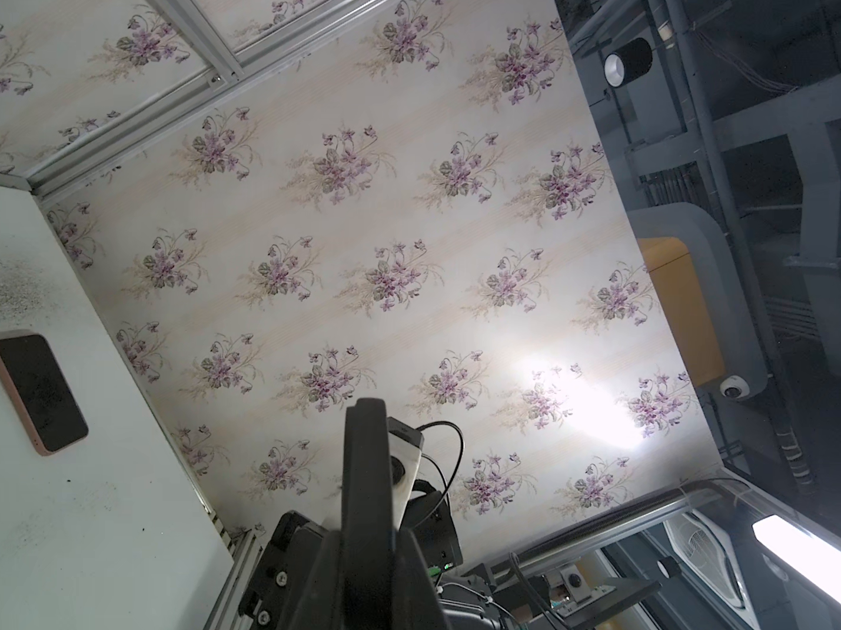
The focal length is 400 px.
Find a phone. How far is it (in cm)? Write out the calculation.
Position in the image: (22, 355)
Edges: (12, 337), (65, 446)
Apparent span = √((65 - 12)² + (446 - 337)²) = 121 px
True span ≈ 14.7 cm
Depth = focal length · true span / apparent span = 400 · 14.7 / 121 = 48.6 cm
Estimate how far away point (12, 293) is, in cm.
54.7
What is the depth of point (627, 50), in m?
2.036
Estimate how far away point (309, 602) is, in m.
0.069
